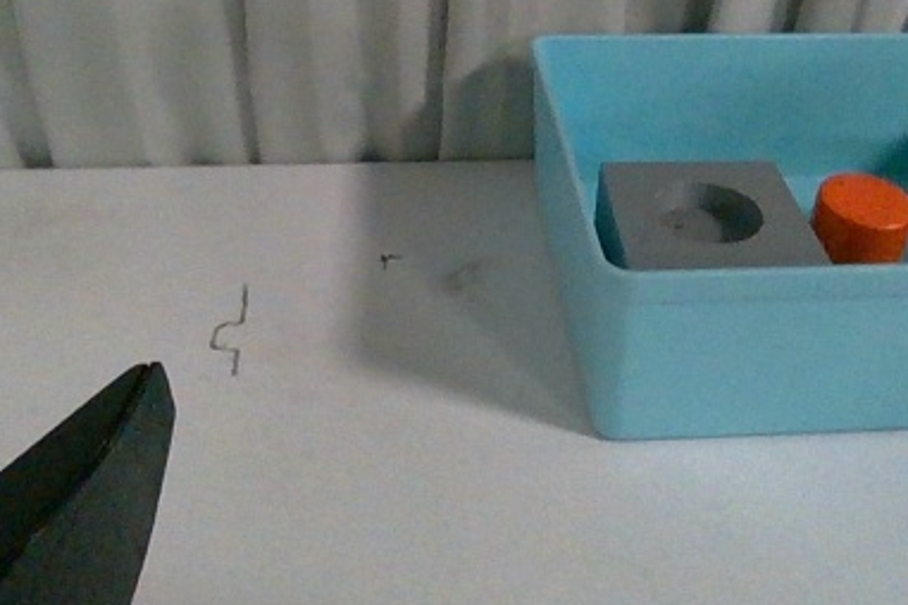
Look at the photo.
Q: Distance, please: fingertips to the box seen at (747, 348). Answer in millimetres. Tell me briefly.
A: Close to 321 mm.
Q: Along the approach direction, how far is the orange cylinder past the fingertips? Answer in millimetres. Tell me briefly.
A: Around 307 mm to go.
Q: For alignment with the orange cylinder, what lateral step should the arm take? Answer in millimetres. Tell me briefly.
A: 189 mm right.
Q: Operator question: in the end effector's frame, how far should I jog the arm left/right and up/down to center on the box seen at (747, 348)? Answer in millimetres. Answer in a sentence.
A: It's 115 mm right and 193 mm down in the gripper's frame.
